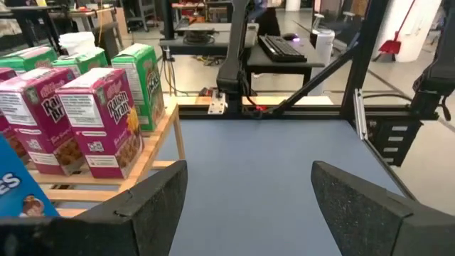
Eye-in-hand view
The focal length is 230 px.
> As viewed from the wrist camera, by how much is the green cereal box @ (135, 60) above or below the gripper's line (m)?
0.038 m up
> to point at the pink Raisin Bran box @ (95, 97) how must the gripper move in left right and up down
[m]
0.144 m to the left, 0.009 m up
> Tell me if the blue cereal box @ (24, 201) is further right than the fingers.
no
